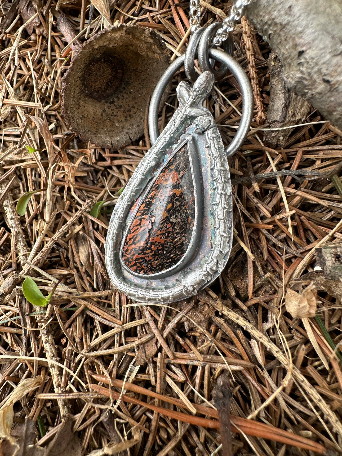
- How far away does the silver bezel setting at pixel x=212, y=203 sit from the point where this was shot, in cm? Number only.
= 7.6
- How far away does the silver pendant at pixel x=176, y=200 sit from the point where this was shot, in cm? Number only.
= 7.7
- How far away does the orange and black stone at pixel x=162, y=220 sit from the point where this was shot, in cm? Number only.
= 7.7
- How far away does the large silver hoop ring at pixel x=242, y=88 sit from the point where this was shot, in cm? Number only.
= 7.5
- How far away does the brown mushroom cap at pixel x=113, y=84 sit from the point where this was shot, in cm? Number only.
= 8.7
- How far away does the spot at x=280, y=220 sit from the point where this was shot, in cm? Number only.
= 7.7
